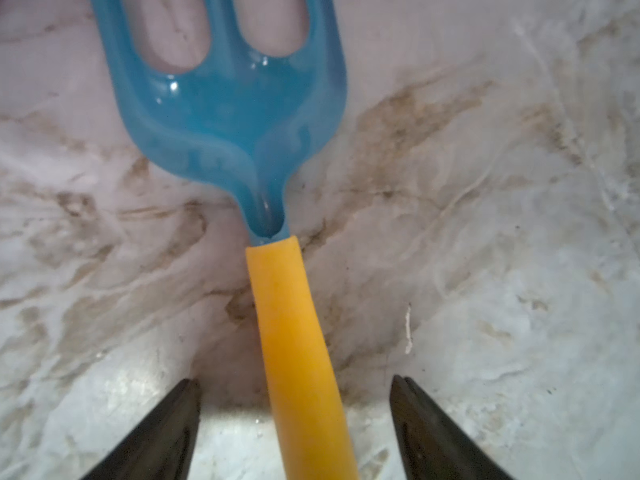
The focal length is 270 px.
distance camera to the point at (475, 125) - 10.9 cm.
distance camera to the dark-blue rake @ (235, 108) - 8.6 cm.
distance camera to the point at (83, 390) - 8.5 cm.
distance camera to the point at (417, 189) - 10.6 cm.
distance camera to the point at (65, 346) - 8.2 cm.
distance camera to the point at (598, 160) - 12.4 cm.
